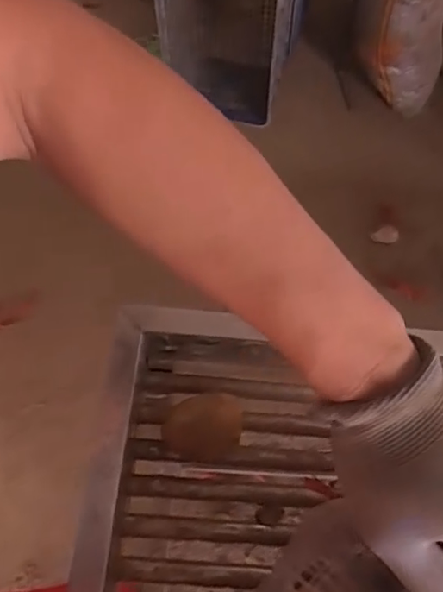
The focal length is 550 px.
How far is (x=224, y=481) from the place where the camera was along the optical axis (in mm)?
494

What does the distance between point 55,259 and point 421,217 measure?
3.422 ft

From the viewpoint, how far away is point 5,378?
142.2 cm

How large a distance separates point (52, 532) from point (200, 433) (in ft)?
3.310

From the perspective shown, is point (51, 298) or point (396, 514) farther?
point (51, 298)

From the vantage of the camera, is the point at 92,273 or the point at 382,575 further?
the point at 92,273

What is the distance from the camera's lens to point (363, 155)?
1746 millimetres

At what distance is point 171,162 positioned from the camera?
0.276 metres

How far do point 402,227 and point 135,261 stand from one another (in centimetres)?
78.9

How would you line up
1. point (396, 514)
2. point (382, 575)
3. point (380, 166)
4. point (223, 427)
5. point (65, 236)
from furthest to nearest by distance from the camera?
point (380, 166) > point (65, 236) > point (223, 427) > point (382, 575) > point (396, 514)

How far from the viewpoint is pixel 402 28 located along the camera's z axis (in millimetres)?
1623

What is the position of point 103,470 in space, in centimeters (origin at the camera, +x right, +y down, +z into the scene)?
(-8.9, 13.2, 43.4)

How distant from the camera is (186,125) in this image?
0.270 m

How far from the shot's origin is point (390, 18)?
1.608m

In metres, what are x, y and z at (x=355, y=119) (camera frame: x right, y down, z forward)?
(0.459, -0.604, 1.834)

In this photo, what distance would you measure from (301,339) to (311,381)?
0.069ft

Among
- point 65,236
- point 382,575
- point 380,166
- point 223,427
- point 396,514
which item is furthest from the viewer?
point 380,166

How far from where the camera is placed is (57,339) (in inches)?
56.20

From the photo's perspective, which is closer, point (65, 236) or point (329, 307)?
point (329, 307)

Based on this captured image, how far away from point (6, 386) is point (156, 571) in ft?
3.517

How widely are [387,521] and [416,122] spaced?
5.873 feet

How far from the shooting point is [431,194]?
1.648 m

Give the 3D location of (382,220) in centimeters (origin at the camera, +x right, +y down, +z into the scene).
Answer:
(48.6, -22.9, 162.9)
